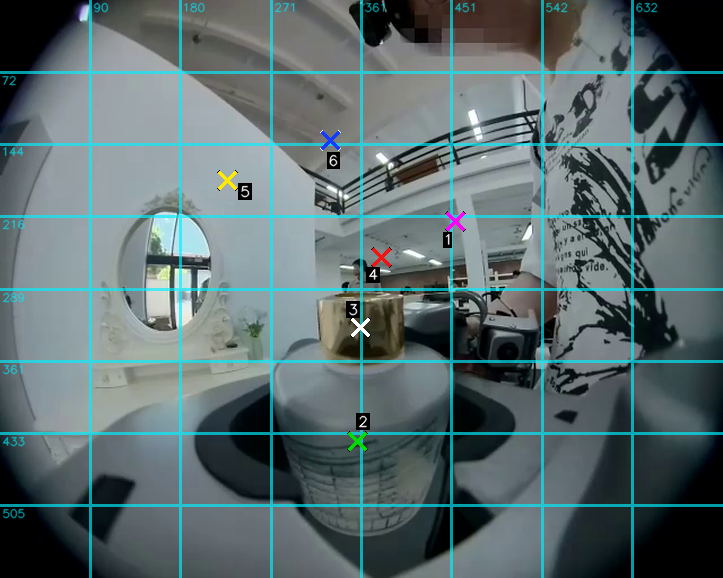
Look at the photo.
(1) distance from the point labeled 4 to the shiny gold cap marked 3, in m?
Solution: Around 4.82 metres.
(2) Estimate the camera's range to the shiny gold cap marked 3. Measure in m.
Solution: Around 0.08 metres.
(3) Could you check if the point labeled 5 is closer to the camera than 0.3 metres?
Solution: No.
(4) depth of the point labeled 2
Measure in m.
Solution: Around 0.05 metres.
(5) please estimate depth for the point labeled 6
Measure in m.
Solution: Around 3.40 metres.
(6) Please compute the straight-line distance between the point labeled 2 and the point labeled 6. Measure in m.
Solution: Around 5.08 metres.
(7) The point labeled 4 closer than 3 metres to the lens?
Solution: No.
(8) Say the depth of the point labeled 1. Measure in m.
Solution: Around 3.17 metres.
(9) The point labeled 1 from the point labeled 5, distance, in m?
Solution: Around 3.75 metres.
